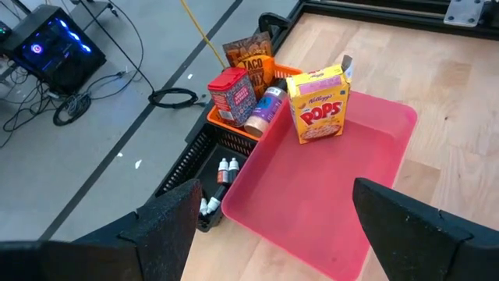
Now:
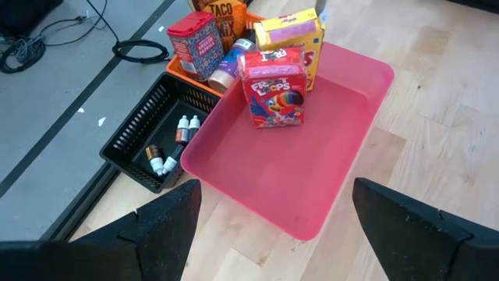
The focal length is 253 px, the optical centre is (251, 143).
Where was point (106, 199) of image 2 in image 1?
hidden
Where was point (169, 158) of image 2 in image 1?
[212, 198]
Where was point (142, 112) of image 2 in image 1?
[187, 157]
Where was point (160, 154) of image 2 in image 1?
[203, 195]
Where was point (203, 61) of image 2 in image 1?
[239, 109]
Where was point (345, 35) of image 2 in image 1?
[367, 75]
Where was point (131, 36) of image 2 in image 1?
[164, 85]
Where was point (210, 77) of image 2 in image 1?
[246, 123]
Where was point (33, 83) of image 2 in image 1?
[80, 132]
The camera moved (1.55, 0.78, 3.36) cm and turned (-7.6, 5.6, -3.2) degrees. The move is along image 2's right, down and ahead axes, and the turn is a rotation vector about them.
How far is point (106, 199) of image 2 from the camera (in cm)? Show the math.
In image 1: hidden, so can't triangulate
Estimated depth ≈ 37.4 cm
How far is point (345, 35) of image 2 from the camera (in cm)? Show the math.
In image 1: (367, 75)
Lens distortion: small
With the camera's turn undone = (367, 75) rotated by (7.6, -5.6, 3.2) degrees = (347, 47)
Parallax in y = 47 - 35 = 12 px
Pixels from centre = 47 - 143 = -96 px
Depth = (focal length · move down - pixels from centre · move ahead) / parallax = (253 · 0.78 - (-96) · 3.36) / 12 = (197.34 - (-322.56)) / 12 = 519.9 / 12 = 43.3 cm
